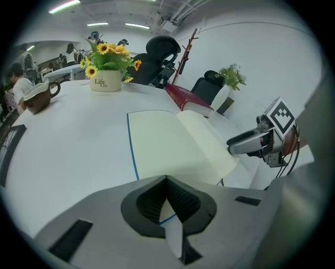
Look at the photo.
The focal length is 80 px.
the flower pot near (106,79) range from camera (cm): 19.2
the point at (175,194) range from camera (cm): 7.5
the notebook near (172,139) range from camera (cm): 17.0
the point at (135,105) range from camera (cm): 21.9
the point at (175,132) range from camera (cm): 19.2
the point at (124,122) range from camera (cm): 15.7
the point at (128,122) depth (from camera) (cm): 16.0
